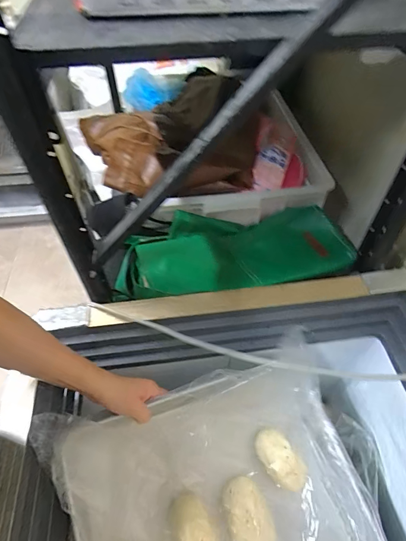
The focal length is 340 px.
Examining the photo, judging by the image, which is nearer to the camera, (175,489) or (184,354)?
(175,489)

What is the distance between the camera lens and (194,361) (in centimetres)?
58.6

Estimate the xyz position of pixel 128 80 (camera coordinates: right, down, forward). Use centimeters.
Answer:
(-22.3, -57.1, 104.3)

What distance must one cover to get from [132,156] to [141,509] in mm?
583

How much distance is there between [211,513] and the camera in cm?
46.1

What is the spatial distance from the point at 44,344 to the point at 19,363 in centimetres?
3.6

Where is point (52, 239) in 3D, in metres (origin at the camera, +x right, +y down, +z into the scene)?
(-0.861, -0.175, 1.950)

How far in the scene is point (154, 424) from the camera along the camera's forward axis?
0.520 metres

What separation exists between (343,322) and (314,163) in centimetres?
38.2

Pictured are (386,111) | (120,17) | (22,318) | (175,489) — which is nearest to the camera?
(120,17)

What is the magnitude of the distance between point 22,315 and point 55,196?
0.159 metres

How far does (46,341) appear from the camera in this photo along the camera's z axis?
44.2 cm

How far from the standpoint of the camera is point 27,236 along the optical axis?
1.992m

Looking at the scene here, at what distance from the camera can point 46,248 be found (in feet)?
6.377

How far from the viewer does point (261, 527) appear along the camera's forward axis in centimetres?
47.4

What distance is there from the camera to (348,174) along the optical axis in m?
1.046

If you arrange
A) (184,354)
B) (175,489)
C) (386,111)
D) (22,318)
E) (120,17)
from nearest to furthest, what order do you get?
1. (120,17)
2. (22,318)
3. (175,489)
4. (184,354)
5. (386,111)

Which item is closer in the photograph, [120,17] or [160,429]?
[120,17]

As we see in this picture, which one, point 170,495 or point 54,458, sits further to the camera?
point 170,495

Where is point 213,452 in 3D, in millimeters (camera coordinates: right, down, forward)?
(16, 281, 513)

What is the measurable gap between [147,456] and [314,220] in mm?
521

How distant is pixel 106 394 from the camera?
18.38 inches

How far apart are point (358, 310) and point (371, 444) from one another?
0.901 feet
